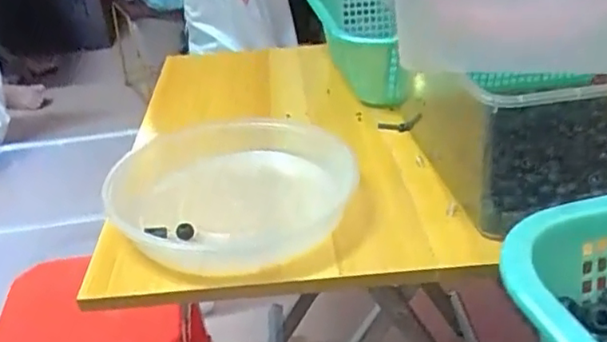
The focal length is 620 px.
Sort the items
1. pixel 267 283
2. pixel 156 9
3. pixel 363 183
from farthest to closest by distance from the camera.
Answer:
1. pixel 156 9
2. pixel 363 183
3. pixel 267 283

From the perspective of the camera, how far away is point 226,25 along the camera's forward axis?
193.7 cm

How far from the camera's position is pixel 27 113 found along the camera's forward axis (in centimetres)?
245.2

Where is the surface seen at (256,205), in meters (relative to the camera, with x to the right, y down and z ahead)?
(-0.047, 0.035, 0.622)

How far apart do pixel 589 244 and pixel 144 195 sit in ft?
1.399

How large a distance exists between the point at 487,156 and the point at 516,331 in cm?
45.6

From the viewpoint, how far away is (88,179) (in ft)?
4.272

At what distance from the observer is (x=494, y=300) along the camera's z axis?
99.5 centimetres

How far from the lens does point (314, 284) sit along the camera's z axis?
0.519 m

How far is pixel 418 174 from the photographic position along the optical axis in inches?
26.42

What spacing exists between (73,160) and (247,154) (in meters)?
0.796

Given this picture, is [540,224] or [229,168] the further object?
[229,168]

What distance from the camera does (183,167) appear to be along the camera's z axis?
0.703m

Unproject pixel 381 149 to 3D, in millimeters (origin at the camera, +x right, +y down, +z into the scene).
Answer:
(92, -26, 736)

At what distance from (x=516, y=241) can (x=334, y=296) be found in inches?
29.29

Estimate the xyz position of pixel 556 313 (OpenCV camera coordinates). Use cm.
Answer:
(11.4, 6.5, 28.2)

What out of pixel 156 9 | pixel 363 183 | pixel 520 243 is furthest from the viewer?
pixel 156 9

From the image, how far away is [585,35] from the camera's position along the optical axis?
0.958 meters

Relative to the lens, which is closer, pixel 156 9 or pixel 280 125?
pixel 280 125

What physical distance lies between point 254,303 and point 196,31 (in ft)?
3.766

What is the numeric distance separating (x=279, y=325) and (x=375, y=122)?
0.480m

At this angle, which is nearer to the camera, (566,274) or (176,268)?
(566,274)

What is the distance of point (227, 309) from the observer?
3.859ft
